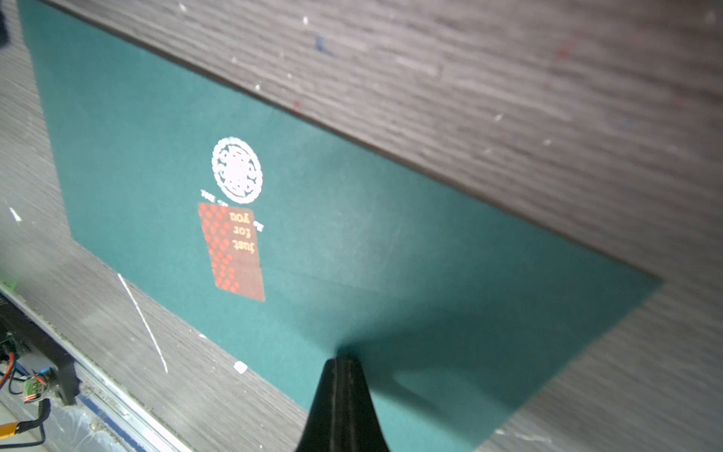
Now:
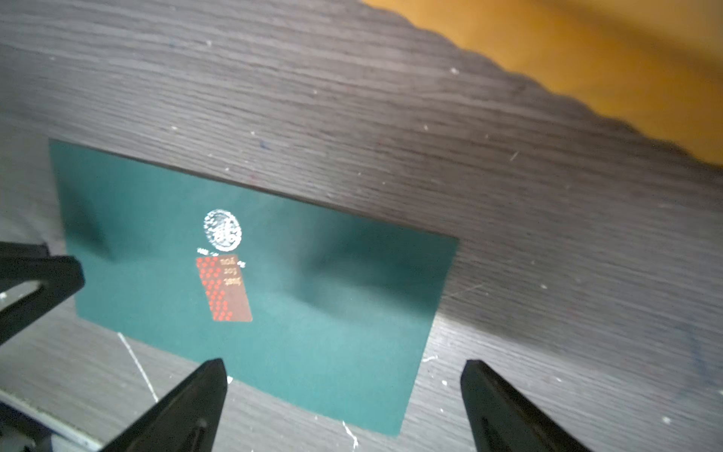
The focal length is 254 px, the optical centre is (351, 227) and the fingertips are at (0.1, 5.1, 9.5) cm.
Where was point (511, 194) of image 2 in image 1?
out of view
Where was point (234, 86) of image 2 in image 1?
out of view
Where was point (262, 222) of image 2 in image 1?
[295, 171]
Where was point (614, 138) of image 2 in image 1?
out of view
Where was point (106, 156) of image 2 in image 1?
[84, 28]
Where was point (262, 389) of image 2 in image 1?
[273, 384]
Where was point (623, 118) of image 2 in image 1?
out of view
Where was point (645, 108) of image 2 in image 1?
out of view
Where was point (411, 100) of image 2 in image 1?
out of view
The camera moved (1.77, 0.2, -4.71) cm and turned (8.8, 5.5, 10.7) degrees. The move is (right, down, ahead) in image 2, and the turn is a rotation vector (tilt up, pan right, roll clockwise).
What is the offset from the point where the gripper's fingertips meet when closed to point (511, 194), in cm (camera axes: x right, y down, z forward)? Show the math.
In image 1: out of view, so can't triangulate
Depth ≈ 9.6 cm
Right of the camera = (x - centre x) × depth / focal length = (511 - 351) × 9.6 / 254 = 6.0 cm
Down from the camera = (y - centre y) × depth / focal length = (194 - 227) × 9.6 / 254 = -1.2 cm
Offset = (right, down, depth) - fingertips = (6.0, -1.2, 9.6) - (0.1, 5.1, 9.5) = (5.9, -6.3, 0.1) cm
Between the fingers? no
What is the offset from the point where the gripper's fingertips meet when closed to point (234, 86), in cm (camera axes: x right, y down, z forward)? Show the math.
In image 1: out of view, so can't triangulate
Depth ≈ 11.0 cm
Right of the camera ≈ -5.1 cm
Down from the camera ≈ -5.7 cm
Offset = (right, down, depth) - fingertips = (-5.1, -5.7, 11.0) - (0.1, 5.1, 9.5) = (-5.2, -10.8, 1.5) cm
Between the fingers? no
